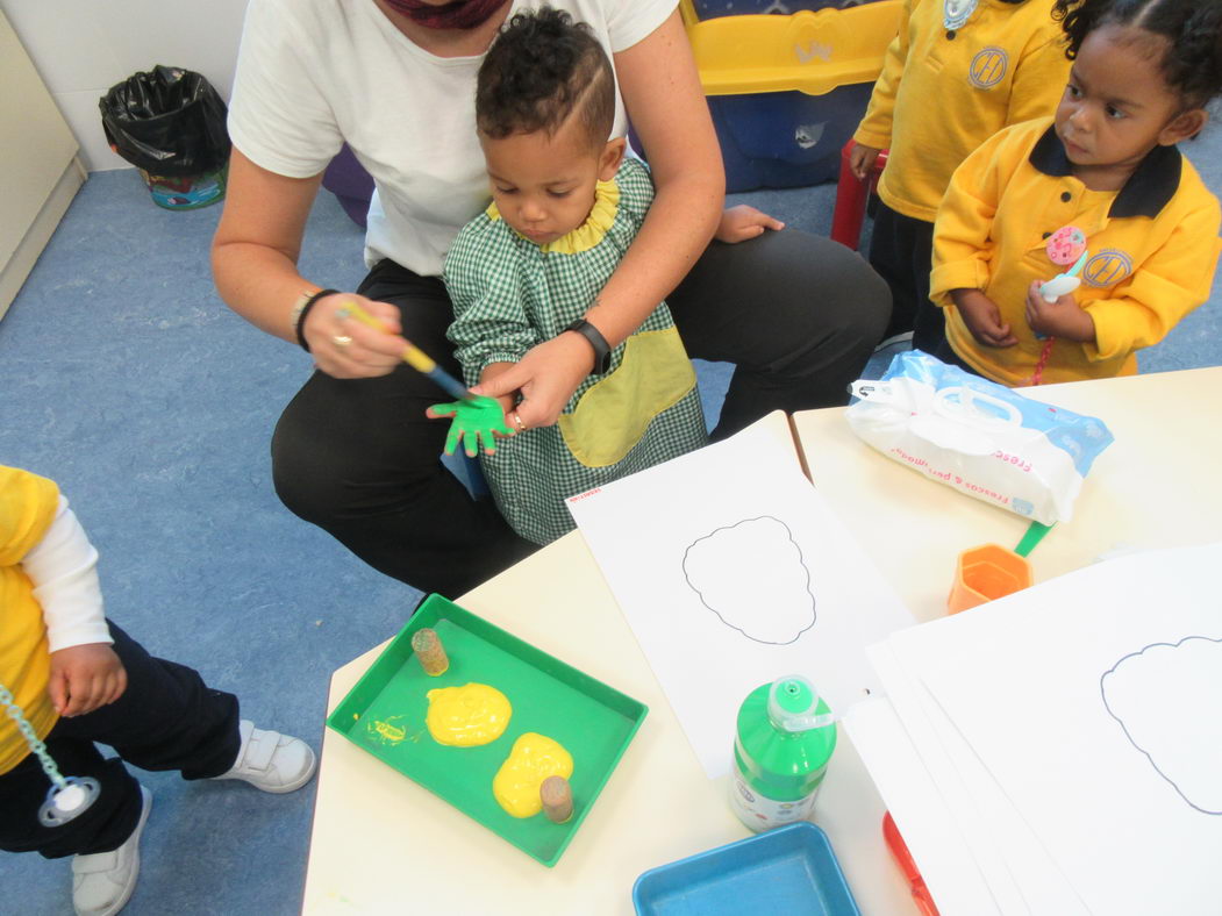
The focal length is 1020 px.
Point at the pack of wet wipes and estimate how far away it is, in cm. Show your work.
Location: (979, 436)
Edge pixels: (855, 389), (1086, 473)
Apparent size = √((1086 − 855)² + (473 − 389)²) = 246 px
Physical size ≈ 23.0 cm
Distance = focal length × physical size ÷ apparent size = 1020 × 23.0 ÷ 246 = 95.4 cm
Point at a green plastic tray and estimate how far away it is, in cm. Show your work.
Location: (534, 709)
Edge pixels: (361, 678), (615, 764)
Apparent size = √((615 − 361)² + (764 − 678)²) = 268 px
Physical size ≈ 22.4 cm
Distance = focal length × physical size ÷ apparent size = 1020 × 22.4 ÷ 268 = 85.3 cm
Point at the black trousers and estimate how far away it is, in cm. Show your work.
Location: (399, 450)
Edge pixels: (281, 499), (883, 284)
Apparent size = √((883 − 281)² + (499 − 284)²) = 639 px
Physical size ≈ 81.8 cm
Distance = focal length × physical size ÷ apparent size = 1020 × 81.8 ÷ 639 = 130.6 cm
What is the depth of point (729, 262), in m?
1.31
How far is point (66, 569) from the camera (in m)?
1.06
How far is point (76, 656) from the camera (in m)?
1.05
